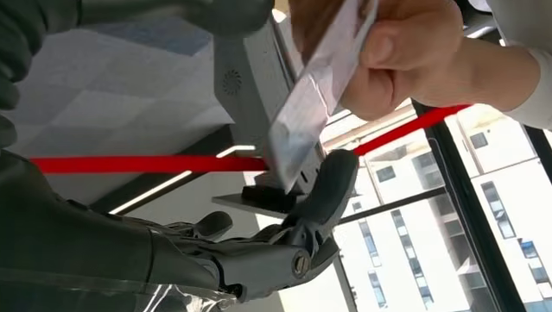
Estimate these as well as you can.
From the camera, how far is the spot at (348, 240)? Use m. Answer: 4.1 meters
How far does the spot at (159, 116) lie from the point of view of this shot? Use m. Answer: 2.8 meters
How far do you reckon the spot at (97, 72) is from the spot at (136, 186)? Use m. Answer: 2.1 meters
Is the camera closer to the spot at (524, 165) than to the spot at (97, 72)? (yes/no) Answer: No
The spot at (126, 111) — depth? Use m. Answer: 2.6 meters
how far away is the spot at (136, 186) from the camera in this shot
Use m. Answer: 3.9 meters
I'd like the distance from the camera to the spot at (250, 109). Use m. Answer: 1.3 meters
How far is the spot at (250, 109) away from the spot at (524, 165)? Use m. Answer: 2.9 meters
